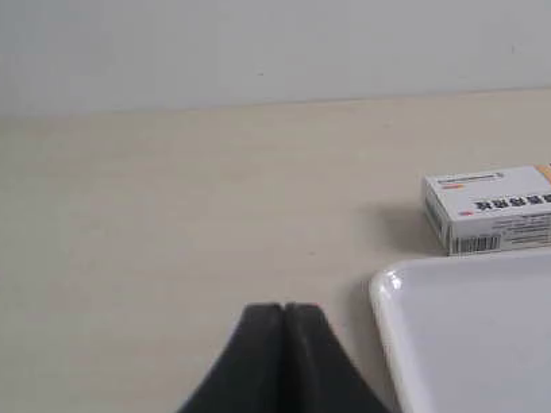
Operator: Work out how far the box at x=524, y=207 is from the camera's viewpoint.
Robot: Approx. 43.8 cm
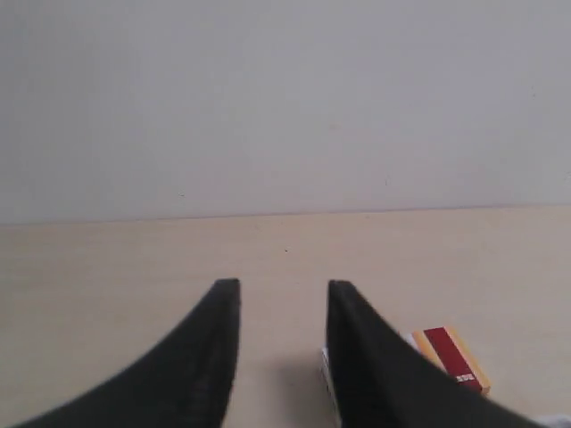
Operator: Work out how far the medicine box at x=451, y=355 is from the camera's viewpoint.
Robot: Approx. 36.7 cm
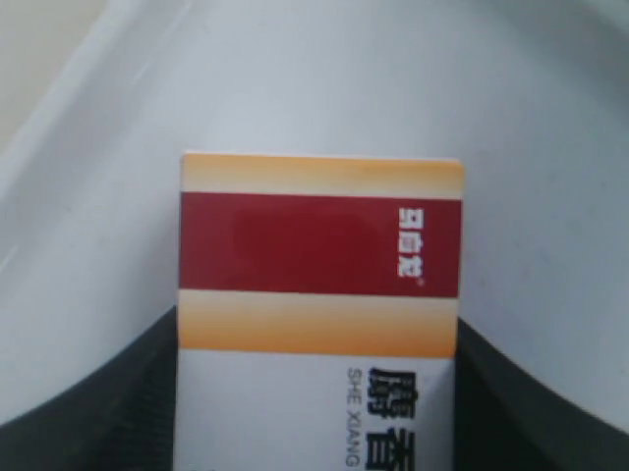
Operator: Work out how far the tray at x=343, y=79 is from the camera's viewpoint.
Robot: Approx. 13.0 cm
